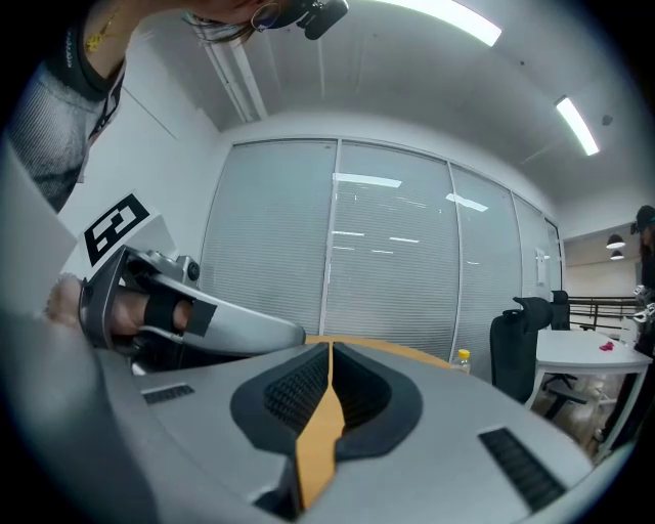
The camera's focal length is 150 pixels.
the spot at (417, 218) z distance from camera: 112.0 centimeters.
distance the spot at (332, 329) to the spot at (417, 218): 108.0 centimeters.
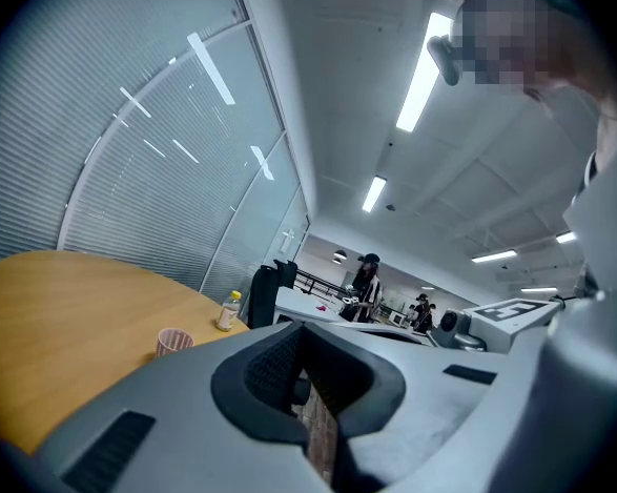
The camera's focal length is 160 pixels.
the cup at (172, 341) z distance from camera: 29.2 centimeters.
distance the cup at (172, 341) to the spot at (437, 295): 660.6 centimeters.
